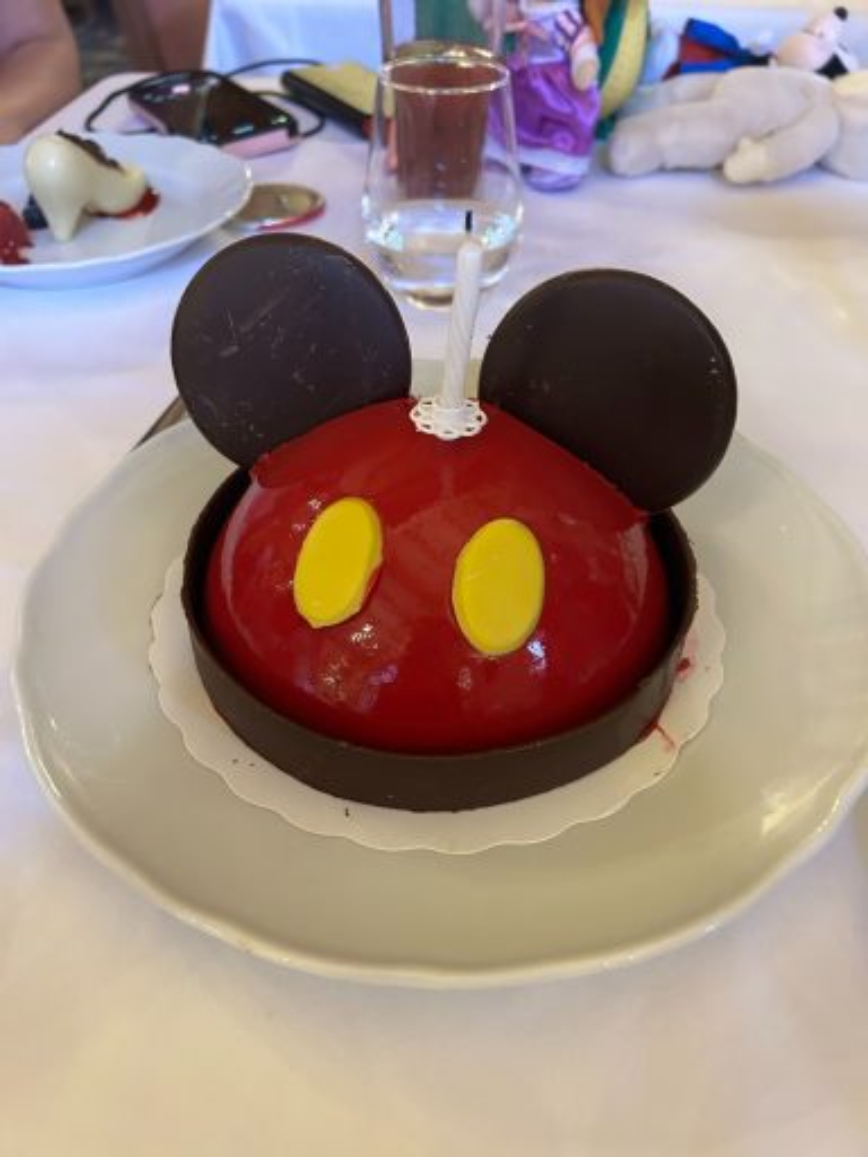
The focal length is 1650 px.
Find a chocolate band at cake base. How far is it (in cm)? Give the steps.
Location: (432, 769)
Endpoints: (211, 697), (658, 715)
Apparent span = √((658 − 211)² + (715 − 697)²) = 447 px
Real span ≈ 9.7 cm
Distance = focal length × real span / apparent span = 1650 × 9.7 / 447 = 35.8 cm
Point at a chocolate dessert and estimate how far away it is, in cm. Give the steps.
Location: (435, 534)
Endpoints: (177, 322), (665, 701)
Apparent span = √((665 − 177)² + (701 − 322)²) = 618 px
Real span ≈ 13.7 cm
Distance = focal length × real span / apparent span = 1650 × 13.7 / 618 = 36.6 cm
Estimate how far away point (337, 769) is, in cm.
35.3
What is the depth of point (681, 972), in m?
0.345
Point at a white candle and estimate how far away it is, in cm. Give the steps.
Location: (462, 322)
Endpoints: (450, 407), (471, 236)
Apparent span = √((471 − 450)² + (407 − 236)²) = 172 px
Real span ≈ 3.8 cm
Distance = focal length × real span / apparent span = 1650 × 3.8 / 172 = 36.5 cm
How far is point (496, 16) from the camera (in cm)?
62.5
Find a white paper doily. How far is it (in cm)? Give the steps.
Location: (430, 823)
Endpoints: (186, 746), (674, 760)
Apparent span = √((674 − 186)² + (760 − 746)²) = 488 px
Real span ≈ 10.8 cm
Distance = focal length × real span / apparent span = 1650 × 10.8 / 488 = 36.5 cm
